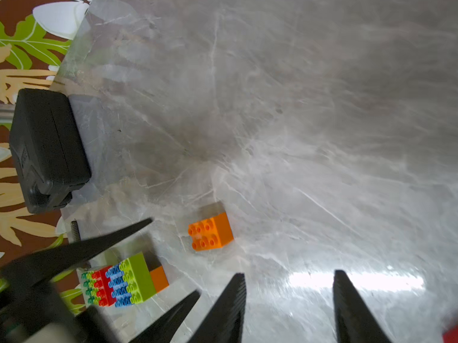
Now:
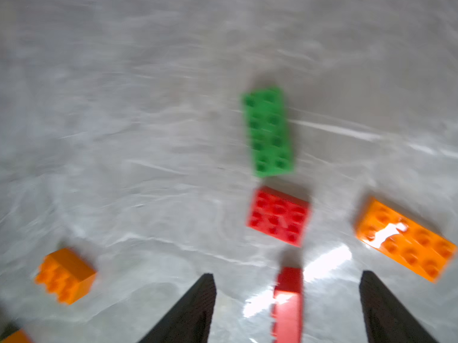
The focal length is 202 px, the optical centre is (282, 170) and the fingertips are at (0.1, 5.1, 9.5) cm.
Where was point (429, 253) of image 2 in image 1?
out of view
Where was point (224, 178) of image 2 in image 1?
[417, 269]
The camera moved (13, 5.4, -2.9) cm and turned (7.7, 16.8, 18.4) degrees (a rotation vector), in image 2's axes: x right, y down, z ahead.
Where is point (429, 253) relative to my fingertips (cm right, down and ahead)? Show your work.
In image 1: out of view, so can't triangulate
Estimated depth ≈ 14.9 cm
Right of the camera ≈ 10.9 cm
Down from the camera ≈ 5.7 cm
Offset = (right, down, depth) − fingertips = (10.9, 5.7, 14.9) − (0.1, 5.1, 9.5) = (10.8, 0.6, 5.4) cm
Would the fingertips close on that exact spot? no
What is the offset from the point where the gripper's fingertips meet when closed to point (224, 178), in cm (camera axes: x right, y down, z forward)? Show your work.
In image 1: (417, 269)
Lens distortion: small
With the camera's turn undone = (417, 269) rotated by (-7.7, -16.8, -18.4) degrees = (374, 250)
Parallax in x = 374 − 224 = 150 px
Pixels from centre = 374 − 282 = 92 px
Depth = (focal length × move right − pixels from centre × move ahead) / parallax = (202 × 13 − 92 × (-2.9)) / 150 = (2626 − (-266.8)) / 150 = 2892.8 / 150 = 19.3 cm
Right of the camera = (x − centre x) × depth / focal length = (224 − 282) × 19.3 / 202 = -5.5 cm
Down from the camera = (y − centre y) × depth / focal length = (178 − 170) × 19.3 / 202 = 0.8 cm
Offset = (right, down, depth) − fingertips = (-5.5, 0.8, 19.3) − (0.1, 5.1, 9.5) = (-5.6, -4.3, 9.8) cm
Would the fingertips close on that exact spot? no
